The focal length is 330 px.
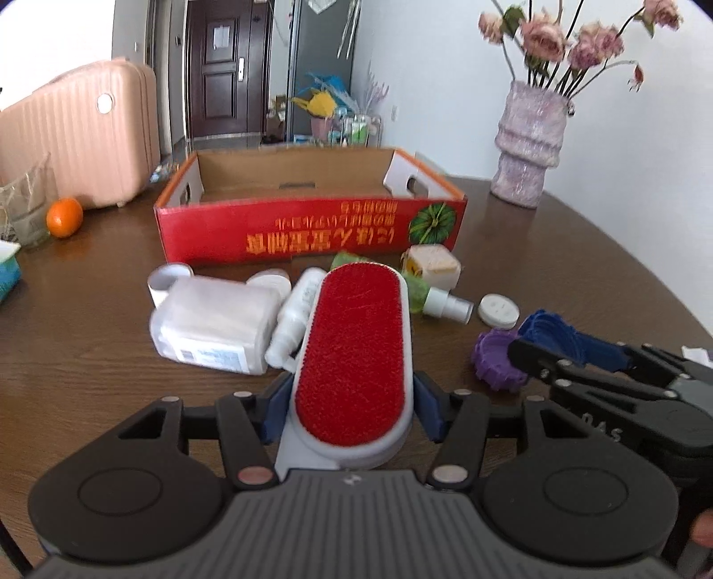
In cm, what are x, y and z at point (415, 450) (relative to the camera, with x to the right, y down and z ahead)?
(3.7, 9.4, 18.7)

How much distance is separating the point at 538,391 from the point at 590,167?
0.641 m

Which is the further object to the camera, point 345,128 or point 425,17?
point 345,128

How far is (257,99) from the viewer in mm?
3785

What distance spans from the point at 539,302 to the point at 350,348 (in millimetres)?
272

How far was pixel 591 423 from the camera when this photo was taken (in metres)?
0.102

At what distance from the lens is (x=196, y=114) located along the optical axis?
12.072ft

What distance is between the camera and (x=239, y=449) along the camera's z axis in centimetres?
6.8

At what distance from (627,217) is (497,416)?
27.30 inches

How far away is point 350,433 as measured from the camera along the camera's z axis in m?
0.115

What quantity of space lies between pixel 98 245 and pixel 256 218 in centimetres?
24.9

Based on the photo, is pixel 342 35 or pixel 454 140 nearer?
pixel 454 140

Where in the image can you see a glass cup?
[26,209]

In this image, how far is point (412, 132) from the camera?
150.9 cm

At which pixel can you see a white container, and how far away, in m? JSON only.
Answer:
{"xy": [214, 324], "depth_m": 0.209}

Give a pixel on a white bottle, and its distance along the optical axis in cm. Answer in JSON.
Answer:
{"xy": [296, 319], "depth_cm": 23.8}

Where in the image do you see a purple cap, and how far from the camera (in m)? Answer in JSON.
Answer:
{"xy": [492, 358], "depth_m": 0.233}

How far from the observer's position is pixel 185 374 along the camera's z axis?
21.4cm

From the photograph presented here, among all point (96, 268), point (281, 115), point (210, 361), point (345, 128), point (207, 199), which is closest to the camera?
point (210, 361)

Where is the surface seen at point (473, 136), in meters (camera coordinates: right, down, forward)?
(0.432, -0.585, 1.057)

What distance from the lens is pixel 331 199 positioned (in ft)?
0.996

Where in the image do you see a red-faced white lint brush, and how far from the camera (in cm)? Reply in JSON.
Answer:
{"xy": [354, 356], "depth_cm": 14.4}

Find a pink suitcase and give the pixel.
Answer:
[80, 133]
